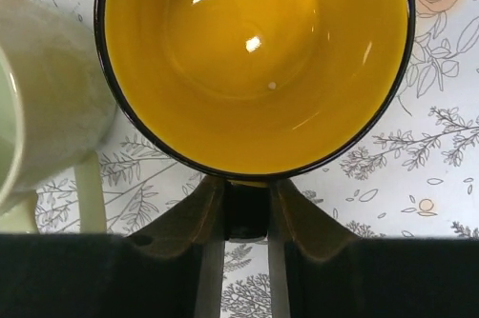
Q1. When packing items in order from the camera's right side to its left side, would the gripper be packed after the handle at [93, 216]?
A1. no

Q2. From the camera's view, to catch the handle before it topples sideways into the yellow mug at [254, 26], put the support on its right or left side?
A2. right

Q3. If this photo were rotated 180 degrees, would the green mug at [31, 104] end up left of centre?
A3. no

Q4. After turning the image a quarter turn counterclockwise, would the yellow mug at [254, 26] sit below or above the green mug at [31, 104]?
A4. above

